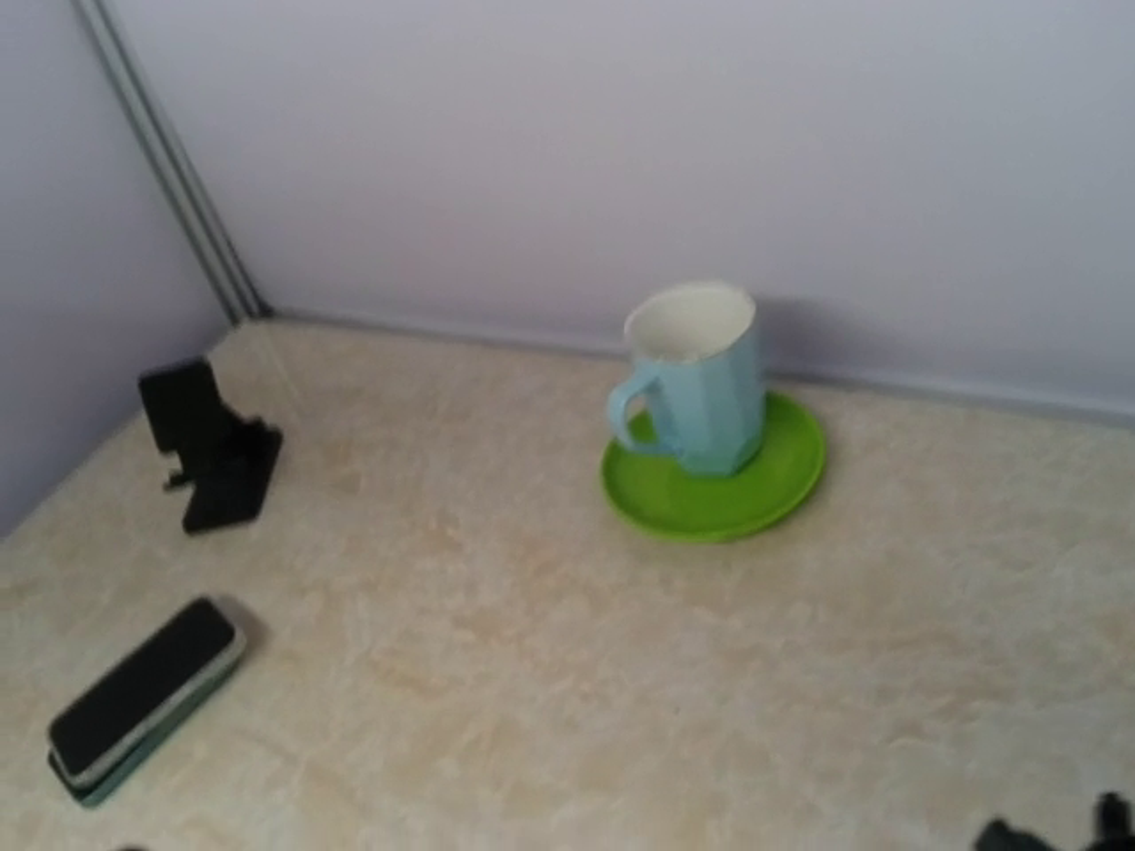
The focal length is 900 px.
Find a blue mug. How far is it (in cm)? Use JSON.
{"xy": [692, 335], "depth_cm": 58.8}
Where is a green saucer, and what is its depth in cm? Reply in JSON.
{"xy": [671, 504], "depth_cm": 59.3}
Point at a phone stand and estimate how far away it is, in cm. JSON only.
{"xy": [226, 452], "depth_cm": 69.8}
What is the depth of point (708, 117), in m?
0.59
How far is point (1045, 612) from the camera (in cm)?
45.9
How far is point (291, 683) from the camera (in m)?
0.56
